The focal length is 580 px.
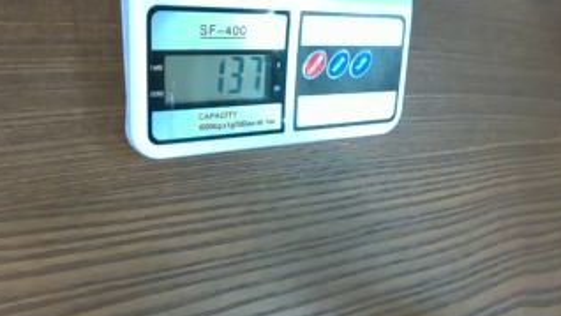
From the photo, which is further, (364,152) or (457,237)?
(457,237)

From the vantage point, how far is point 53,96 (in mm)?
226

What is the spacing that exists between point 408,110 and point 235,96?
127mm

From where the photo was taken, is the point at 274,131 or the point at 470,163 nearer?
the point at 274,131

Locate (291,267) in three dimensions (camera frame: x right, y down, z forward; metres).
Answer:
(0.006, 0.058, 0.302)

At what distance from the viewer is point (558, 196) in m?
0.438

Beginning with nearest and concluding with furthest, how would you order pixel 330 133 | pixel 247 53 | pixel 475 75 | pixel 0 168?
pixel 0 168
pixel 247 53
pixel 330 133
pixel 475 75

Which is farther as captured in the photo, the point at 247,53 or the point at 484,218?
the point at 484,218

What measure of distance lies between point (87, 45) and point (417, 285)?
0.798 ft

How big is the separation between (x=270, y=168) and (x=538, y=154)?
9.16 inches

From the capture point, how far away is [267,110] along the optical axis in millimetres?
263

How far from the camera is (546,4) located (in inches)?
15.83

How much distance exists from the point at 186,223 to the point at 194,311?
1.73 inches

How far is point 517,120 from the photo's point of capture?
15.66 inches

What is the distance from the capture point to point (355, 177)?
0.319m

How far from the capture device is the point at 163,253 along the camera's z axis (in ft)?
0.853

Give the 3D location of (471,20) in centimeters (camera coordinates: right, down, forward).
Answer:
(11.9, -8.6, 36.0)

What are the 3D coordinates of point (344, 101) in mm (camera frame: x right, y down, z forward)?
(32, -28, 288)

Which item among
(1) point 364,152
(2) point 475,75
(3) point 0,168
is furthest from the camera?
(2) point 475,75

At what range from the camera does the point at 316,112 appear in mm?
280

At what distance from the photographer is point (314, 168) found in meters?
0.303

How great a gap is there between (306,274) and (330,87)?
101mm

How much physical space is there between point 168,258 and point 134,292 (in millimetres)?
21
